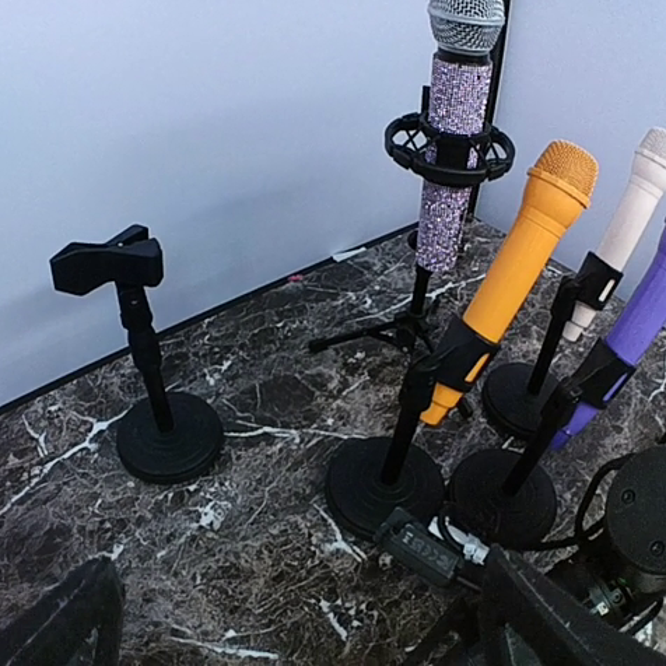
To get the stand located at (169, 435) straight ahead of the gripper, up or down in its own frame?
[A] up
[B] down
B
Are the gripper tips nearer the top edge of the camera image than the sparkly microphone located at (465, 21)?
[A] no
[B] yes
A
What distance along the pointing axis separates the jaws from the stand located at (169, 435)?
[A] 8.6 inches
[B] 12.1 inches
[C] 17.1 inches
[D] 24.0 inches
B
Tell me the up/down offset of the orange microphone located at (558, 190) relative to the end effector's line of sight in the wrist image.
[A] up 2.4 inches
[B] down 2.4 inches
A
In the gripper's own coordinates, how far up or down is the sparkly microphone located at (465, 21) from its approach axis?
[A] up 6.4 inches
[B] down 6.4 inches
A
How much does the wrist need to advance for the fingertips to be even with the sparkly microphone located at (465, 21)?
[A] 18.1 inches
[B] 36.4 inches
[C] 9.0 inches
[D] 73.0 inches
C
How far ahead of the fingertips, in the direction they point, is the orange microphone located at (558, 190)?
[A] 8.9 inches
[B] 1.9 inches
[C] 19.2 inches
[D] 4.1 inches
A
